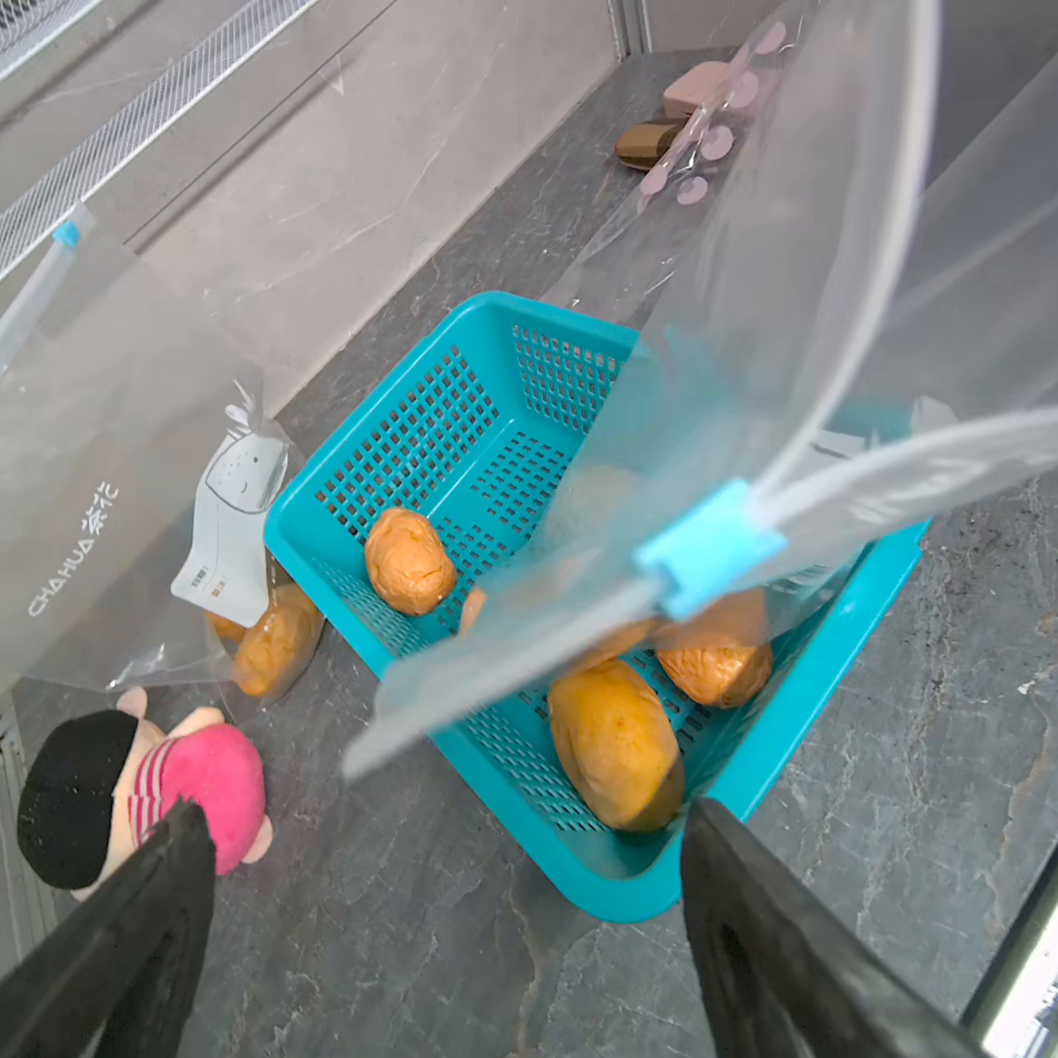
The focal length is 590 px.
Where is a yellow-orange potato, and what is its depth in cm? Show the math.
Location: (408, 563)
Opposite edges: (382, 513), (430, 611)
Size in the image = √((430 - 382)² + (611 - 513)²) = 109 px
Real size ≈ 8.1 cm
Distance = focal length × real size / size in the image = 590 × 8.1 / 109 = 43.8 cm
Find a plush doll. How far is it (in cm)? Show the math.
Location: (108, 773)
Opposite edges: (20, 809), (261, 768)
Size in the image = √((261 - 20)² + (809 - 768)²) = 244 px
Real size ≈ 16.9 cm
Distance = focal length × real size / size in the image = 590 × 16.9 / 244 = 40.9 cm
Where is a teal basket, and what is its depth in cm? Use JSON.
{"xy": [461, 438], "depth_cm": 51.7}
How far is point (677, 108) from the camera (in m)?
0.679
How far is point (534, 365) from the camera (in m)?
0.475
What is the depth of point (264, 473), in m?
0.435
